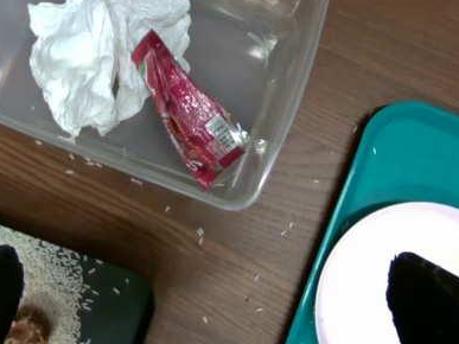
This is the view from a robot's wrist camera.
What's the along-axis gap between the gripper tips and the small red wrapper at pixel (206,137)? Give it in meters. about 0.236 m
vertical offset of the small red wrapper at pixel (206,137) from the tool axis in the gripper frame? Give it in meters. 0.083 m down
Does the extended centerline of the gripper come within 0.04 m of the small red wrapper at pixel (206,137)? nope
